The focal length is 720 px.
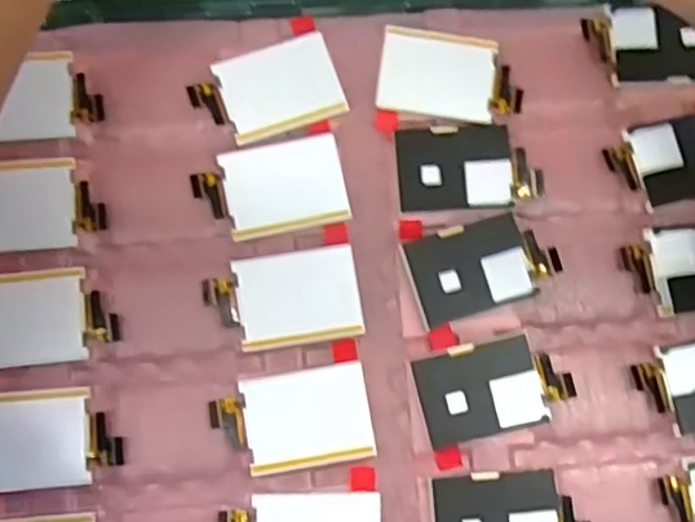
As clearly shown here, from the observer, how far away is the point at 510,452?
27.7 cm

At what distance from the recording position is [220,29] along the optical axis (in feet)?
0.97

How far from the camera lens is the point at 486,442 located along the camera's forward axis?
0.28m

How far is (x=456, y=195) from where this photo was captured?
28.6 cm

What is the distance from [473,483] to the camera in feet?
0.88

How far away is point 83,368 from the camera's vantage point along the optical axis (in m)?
0.27

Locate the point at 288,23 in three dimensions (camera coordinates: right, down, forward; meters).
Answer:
(-0.024, -0.097, 0.296)

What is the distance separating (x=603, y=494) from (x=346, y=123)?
17.3 cm

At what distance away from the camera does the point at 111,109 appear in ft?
0.93

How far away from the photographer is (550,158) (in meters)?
0.29

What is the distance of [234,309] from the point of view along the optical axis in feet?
0.91

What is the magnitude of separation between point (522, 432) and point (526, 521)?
0.106 ft

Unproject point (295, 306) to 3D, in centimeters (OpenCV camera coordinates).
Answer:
(-2.0, 1.7, 27.6)

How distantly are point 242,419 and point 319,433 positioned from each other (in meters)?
0.03

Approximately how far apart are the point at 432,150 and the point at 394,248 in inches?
1.64

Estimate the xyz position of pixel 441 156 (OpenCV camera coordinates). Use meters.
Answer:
(0.037, -0.041, 0.287)

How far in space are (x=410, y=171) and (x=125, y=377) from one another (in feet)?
0.44

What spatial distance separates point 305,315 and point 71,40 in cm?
14.4
